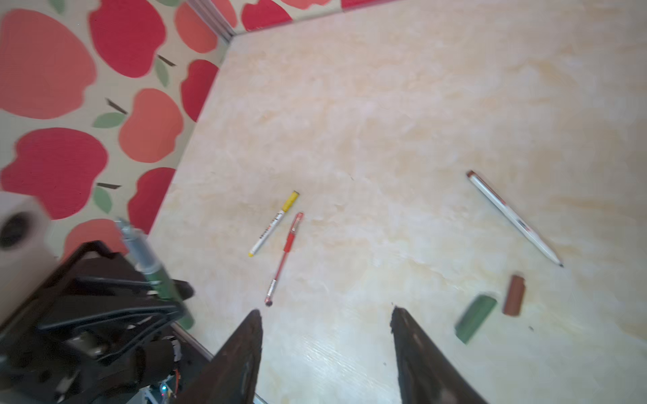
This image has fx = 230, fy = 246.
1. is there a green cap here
yes
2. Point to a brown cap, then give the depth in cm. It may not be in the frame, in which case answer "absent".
(x=514, y=295), 24.7 cm
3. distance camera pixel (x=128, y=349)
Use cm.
17.9 cm
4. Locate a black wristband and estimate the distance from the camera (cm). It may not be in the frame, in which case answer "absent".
absent
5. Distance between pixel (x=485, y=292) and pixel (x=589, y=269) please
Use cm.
9.8 cm
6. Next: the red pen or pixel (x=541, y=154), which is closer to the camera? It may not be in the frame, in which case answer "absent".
pixel (x=541, y=154)
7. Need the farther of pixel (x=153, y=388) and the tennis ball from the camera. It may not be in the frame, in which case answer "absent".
absent
